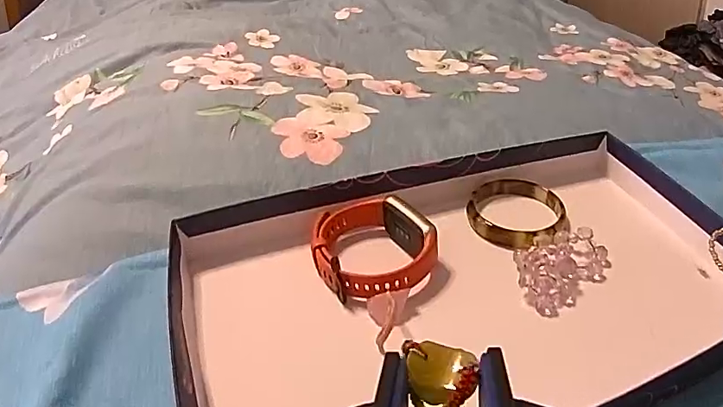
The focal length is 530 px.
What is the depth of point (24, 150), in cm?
58.5
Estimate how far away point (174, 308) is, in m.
0.222
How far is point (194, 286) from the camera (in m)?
0.273
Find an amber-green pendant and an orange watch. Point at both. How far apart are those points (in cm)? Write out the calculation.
Amber-green pendant: at (440, 374), depth ≈ 12.4 cm
Orange watch: at (407, 225), depth ≈ 29.0 cm
Offset in the image plane ≈ 4.1 cm
Depth offset = 29.0 - 12.4 = 16.6 cm
Total distance = sqrt(offset in the image plane^2 + depth offset^2) = sqrt(4.1^2 + 16.6^2) = 17.1 cm
